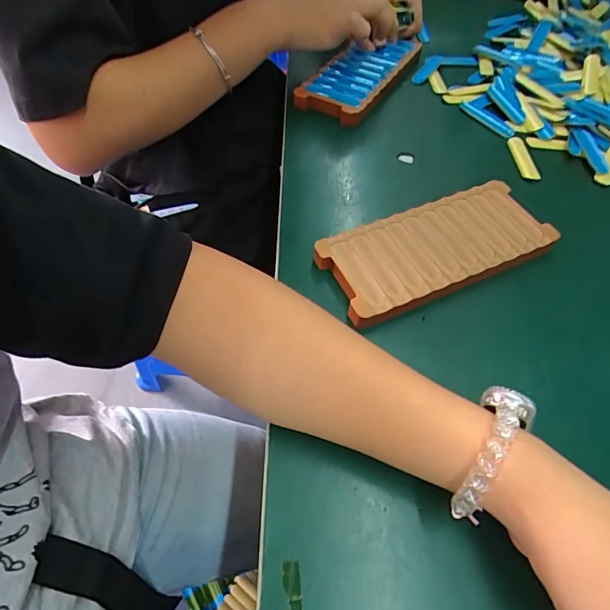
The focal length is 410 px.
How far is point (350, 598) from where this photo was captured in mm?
194

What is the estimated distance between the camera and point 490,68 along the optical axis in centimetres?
49.1

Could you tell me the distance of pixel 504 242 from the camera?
0.311 meters

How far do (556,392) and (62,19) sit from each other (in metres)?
0.453

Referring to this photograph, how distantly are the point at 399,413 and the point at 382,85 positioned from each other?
38.4 cm

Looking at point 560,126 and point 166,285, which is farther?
point 560,126

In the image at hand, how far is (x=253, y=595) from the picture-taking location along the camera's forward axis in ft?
2.134

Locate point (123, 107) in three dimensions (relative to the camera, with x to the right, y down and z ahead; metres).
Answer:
(-0.166, -0.181, 0.372)

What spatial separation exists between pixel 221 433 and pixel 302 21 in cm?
43.9

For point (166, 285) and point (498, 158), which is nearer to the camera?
point (166, 285)

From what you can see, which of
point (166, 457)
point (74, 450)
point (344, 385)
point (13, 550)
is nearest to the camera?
point (344, 385)

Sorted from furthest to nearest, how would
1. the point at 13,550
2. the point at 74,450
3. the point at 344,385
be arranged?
the point at 74,450
the point at 13,550
the point at 344,385

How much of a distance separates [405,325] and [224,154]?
1.203 feet

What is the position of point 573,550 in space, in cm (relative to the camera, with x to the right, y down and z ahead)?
(10.1, 9.3, 15.4)

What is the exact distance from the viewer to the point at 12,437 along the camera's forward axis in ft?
1.037

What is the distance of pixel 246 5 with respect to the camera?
41.4cm

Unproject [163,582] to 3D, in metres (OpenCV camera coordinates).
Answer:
(-0.137, 0.269, 0.395)

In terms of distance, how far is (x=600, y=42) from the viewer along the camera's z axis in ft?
1.654

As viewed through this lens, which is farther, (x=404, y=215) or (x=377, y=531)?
(x=404, y=215)

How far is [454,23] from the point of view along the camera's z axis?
2.341 feet

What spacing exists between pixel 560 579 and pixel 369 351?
0.117 m

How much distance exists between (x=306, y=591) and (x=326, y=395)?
0.308 ft

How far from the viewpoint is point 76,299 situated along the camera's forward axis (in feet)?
0.659
